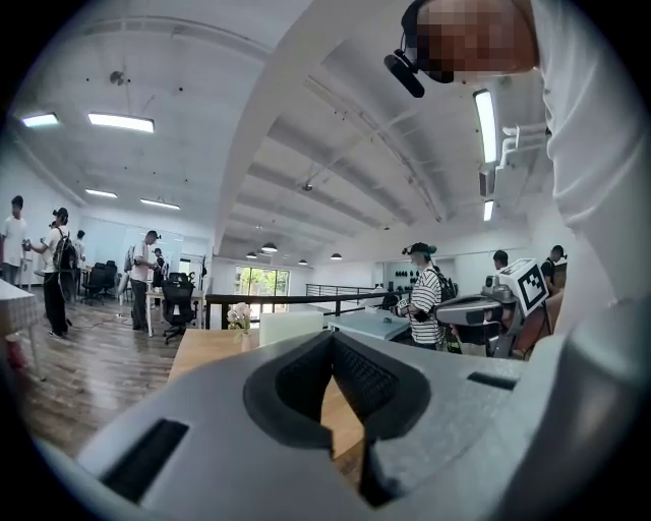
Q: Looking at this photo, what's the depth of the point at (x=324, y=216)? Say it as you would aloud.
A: Nineteen feet.
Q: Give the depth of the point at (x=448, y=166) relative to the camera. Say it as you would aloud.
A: Eight feet.
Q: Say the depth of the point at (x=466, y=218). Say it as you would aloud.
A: Thirteen feet.
